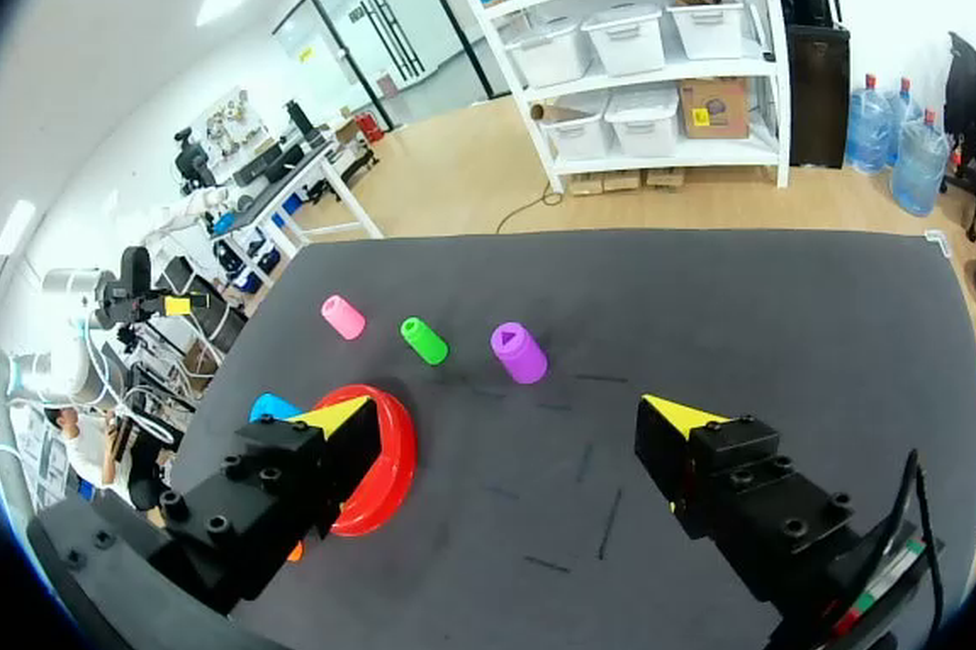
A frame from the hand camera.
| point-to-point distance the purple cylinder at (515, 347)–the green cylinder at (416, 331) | 4.6 inches. |
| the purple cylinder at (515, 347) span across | 1.3 inches. |
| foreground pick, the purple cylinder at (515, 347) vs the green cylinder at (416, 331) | The purple cylinder. |
